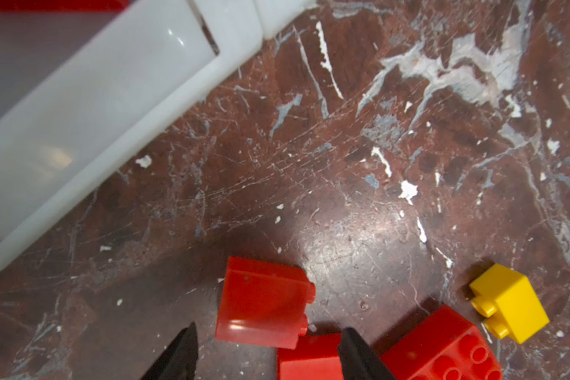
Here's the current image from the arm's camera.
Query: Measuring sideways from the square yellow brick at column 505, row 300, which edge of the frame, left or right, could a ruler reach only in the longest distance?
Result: Left
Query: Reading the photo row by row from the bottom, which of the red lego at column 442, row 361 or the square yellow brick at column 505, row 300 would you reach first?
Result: The red lego
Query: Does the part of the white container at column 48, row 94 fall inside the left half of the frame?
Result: Yes
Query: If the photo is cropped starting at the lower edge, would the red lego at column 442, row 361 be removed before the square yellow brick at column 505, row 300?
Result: Yes
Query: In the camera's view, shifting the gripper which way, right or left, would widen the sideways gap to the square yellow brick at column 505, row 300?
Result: Left
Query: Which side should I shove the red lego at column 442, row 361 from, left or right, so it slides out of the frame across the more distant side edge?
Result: Right
